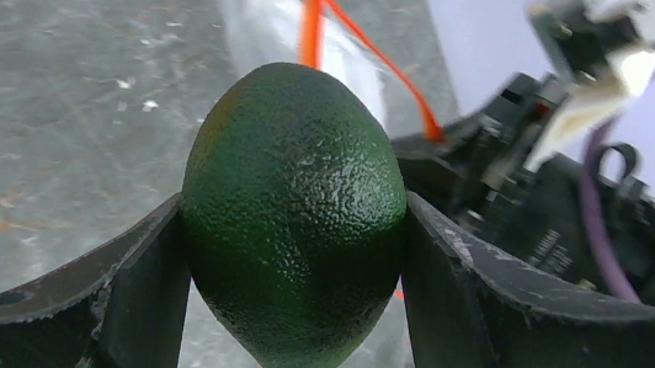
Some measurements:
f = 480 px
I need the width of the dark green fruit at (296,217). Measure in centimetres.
6.4 centimetres
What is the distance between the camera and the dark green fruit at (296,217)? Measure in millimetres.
104 millimetres
